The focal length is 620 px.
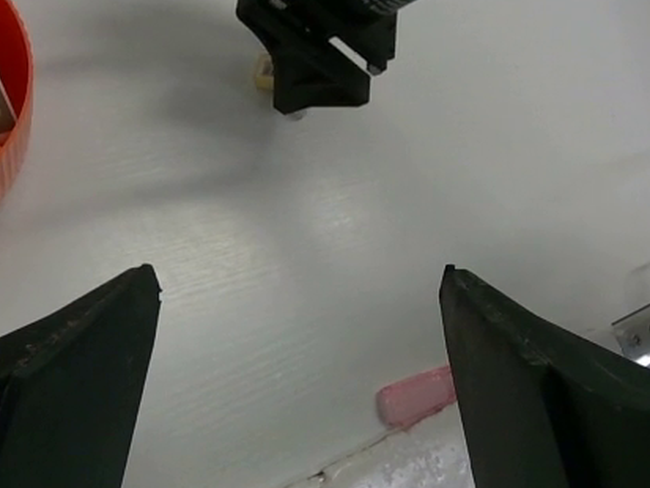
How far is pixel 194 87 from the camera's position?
404 millimetres

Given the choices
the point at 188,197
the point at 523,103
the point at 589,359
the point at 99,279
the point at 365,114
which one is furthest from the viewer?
the point at 523,103

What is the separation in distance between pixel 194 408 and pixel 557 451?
314 mm

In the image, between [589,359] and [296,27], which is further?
[296,27]

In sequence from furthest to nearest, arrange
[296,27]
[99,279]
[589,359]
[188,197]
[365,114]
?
[365,114]
[188,197]
[99,279]
[296,27]
[589,359]

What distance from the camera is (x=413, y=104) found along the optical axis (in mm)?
472

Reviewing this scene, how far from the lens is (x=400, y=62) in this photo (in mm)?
476

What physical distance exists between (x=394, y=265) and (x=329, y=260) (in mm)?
50

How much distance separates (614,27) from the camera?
1.938ft

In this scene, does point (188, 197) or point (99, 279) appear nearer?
point (99, 279)

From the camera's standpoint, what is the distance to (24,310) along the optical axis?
1.116 feet

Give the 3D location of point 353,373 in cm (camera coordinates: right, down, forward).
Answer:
(1.9, 8.4, 41.1)

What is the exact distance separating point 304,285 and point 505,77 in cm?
26.2

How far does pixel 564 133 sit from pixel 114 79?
374 mm

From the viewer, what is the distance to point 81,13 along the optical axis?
383mm

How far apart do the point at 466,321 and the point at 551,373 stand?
0.043m

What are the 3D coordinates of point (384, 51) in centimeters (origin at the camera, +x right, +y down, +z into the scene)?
(3.4, -11.0, 34.6)

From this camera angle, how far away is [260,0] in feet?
1.007

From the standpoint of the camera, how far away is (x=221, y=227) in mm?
394

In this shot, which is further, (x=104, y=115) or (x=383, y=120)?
(x=383, y=120)

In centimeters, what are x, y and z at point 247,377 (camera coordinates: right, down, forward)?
(-4.7, 8.1, 38.3)

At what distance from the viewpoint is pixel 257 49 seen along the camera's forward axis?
0.427m

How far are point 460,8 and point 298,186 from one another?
0.229 meters
